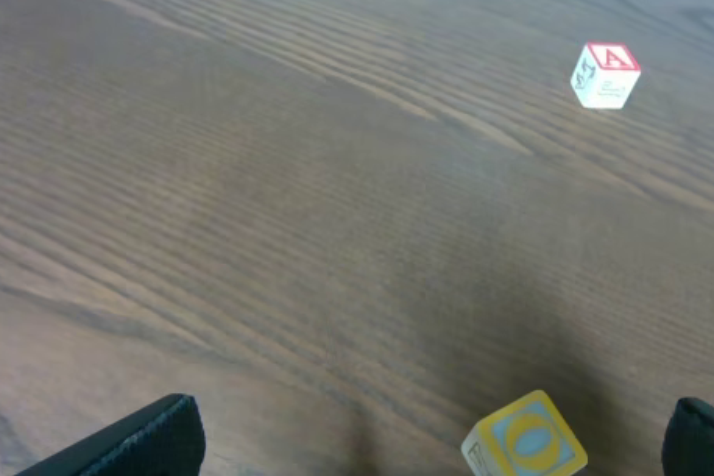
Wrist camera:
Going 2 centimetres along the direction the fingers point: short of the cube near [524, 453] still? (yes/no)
yes
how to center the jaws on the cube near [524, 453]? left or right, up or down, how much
Lining up the fingers on the cube near [524, 453] means moving them 3.3 centimetres right and 6.5 centimetres down.
